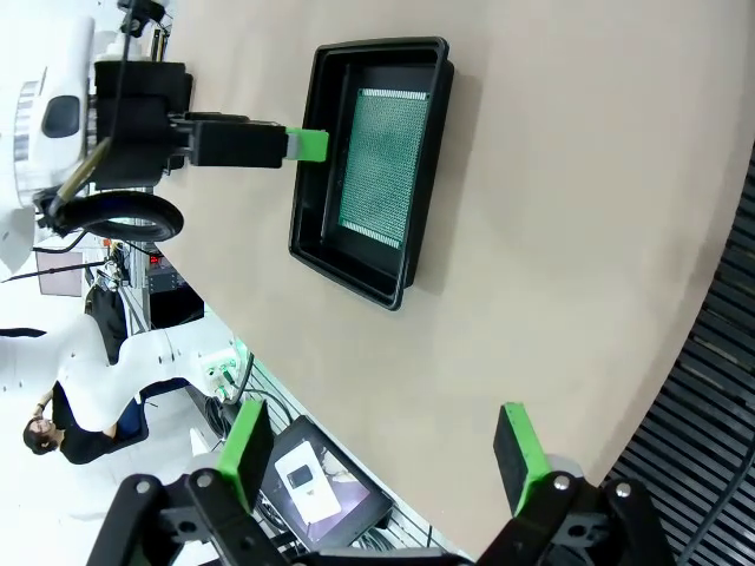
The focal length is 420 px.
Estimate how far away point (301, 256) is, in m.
0.367
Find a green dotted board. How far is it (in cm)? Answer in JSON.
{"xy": [389, 117], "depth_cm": 30.9}
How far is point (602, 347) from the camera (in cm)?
22.0
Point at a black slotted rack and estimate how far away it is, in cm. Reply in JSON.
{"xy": [690, 451], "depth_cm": 16.5}
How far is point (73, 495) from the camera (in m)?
1.781
